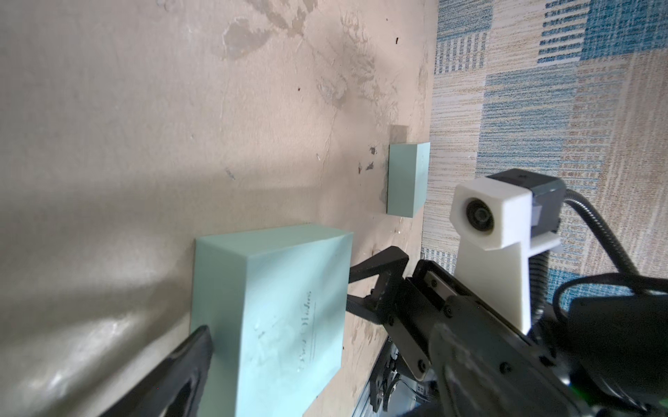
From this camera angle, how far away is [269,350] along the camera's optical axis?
9.8 cm

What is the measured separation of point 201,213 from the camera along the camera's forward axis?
0.103 metres

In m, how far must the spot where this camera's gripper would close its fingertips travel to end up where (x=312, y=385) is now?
0.056

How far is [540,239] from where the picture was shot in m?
0.124

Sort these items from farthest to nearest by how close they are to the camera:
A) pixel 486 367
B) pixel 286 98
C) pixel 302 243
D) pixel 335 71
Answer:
1. pixel 335 71
2. pixel 286 98
3. pixel 302 243
4. pixel 486 367

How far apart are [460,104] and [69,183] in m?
0.645

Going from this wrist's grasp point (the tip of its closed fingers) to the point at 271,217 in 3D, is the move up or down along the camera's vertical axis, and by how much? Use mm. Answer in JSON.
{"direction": "up", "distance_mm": 42}

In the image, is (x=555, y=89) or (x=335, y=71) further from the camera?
(x=555, y=89)

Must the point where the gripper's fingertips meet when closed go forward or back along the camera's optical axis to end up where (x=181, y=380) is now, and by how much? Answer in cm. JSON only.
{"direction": "back", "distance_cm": 2.2}

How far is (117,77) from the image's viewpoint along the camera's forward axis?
0.076 m

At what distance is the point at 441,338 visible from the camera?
0.327 ft

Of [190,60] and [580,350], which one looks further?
[580,350]

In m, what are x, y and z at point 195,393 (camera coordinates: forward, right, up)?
(0.082, -0.045, -0.063)

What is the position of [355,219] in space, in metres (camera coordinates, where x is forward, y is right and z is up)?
(0.241, 0.033, -0.016)

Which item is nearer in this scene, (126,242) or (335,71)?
(126,242)

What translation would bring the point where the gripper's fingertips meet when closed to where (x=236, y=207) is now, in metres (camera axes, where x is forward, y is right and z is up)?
(0.023, -0.044, 0.048)

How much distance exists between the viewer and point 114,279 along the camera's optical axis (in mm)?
80

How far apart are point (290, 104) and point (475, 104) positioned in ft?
1.788

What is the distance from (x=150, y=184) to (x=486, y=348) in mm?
184

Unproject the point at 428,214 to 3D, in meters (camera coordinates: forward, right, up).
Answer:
(0.633, 0.286, -0.033)

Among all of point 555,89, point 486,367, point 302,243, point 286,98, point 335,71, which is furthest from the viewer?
point 555,89

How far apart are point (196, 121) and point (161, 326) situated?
0.080m

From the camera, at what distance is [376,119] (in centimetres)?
26.1

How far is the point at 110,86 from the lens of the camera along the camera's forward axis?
0.245ft

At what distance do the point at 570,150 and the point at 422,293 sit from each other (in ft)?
1.687

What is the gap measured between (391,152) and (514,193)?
19.5cm

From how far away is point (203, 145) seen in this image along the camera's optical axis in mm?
102
